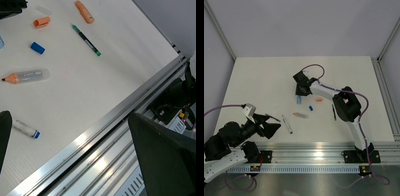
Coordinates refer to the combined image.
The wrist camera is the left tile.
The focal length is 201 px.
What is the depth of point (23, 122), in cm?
38.5
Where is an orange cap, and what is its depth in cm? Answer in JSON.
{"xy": [41, 21], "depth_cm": 50.0}
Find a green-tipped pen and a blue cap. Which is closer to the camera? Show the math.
Green-tipped pen: pixel (86, 40), depth ≈ 55.3 cm
Blue cap: pixel (37, 47), depth ≈ 46.6 cm
Depths: 46.6 < 55.3
Closer: blue cap
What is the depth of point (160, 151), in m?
0.096
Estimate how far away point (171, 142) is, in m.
0.087
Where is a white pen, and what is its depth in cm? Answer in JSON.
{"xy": [22, 127], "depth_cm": 36.8}
